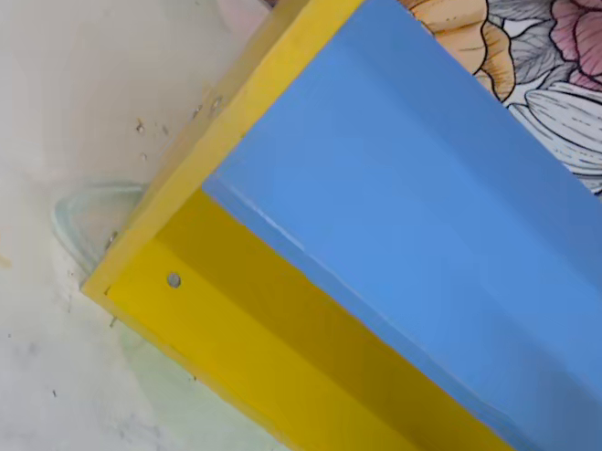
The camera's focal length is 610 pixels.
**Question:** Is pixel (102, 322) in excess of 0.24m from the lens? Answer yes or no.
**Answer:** yes

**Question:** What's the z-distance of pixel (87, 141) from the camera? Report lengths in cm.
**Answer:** 38.7cm

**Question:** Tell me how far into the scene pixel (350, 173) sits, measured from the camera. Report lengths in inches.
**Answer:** 11.7in

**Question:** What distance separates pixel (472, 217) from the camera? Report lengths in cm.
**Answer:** 34.1cm

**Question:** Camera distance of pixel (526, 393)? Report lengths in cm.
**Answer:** 30.6cm

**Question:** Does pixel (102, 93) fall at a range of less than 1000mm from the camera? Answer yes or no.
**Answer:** yes

